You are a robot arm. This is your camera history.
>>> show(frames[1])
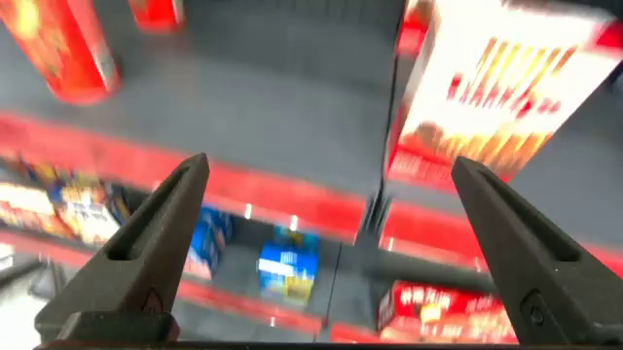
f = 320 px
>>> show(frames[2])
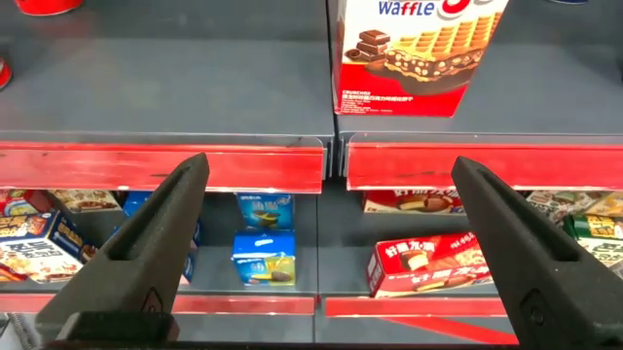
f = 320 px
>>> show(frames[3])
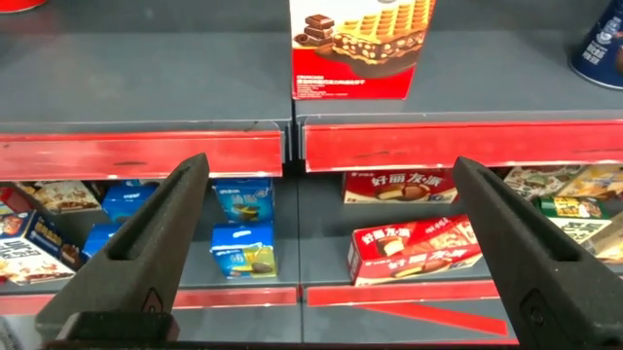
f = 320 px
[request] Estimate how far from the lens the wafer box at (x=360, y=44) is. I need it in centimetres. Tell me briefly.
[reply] That's 22.8 cm.
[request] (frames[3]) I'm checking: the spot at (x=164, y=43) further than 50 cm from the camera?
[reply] no
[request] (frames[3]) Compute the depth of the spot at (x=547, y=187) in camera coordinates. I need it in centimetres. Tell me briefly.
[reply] It's 60.8 cm away.
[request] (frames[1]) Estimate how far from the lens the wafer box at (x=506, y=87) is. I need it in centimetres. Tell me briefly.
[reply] Close to 18.8 cm.
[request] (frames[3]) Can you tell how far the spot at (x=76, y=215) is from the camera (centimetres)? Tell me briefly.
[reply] The camera is 66.8 cm from the spot at (x=76, y=215).
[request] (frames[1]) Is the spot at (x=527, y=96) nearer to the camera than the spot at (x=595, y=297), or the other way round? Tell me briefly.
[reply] The spot at (x=595, y=297) is nearer.
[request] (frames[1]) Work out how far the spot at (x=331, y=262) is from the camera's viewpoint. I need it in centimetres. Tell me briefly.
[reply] Roughly 66.9 cm.
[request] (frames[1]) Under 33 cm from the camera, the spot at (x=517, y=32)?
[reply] yes
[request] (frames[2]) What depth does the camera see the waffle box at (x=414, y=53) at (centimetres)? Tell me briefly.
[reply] Close to 21.2 cm.
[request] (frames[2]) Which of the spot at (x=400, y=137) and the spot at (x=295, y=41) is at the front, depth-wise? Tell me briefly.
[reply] Should be the spot at (x=400, y=137).
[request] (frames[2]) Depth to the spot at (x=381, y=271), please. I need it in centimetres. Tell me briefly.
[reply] It's about 50.9 cm away.
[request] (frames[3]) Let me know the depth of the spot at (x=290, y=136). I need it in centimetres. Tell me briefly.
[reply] That's 26.3 cm.
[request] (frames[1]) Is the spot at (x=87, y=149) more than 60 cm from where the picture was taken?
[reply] no
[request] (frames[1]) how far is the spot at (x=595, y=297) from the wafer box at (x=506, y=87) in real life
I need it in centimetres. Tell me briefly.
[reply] It's about 15.5 cm.
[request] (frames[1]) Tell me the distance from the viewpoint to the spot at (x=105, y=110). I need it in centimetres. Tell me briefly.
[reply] Its depth is about 32.0 cm.
